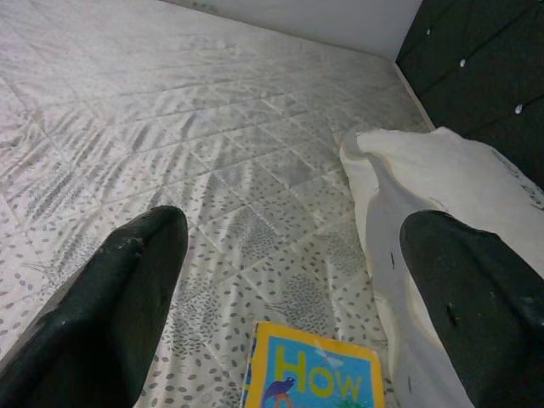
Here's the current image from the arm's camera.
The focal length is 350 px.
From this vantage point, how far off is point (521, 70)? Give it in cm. Around 71.2 cm
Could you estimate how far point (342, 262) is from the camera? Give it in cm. Around 54.9 cm
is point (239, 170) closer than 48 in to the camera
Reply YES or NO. YES
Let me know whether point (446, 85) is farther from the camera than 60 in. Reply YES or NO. NO
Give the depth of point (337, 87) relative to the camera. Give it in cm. Around 101.7 cm
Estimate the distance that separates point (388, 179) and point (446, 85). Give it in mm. Around 592 mm
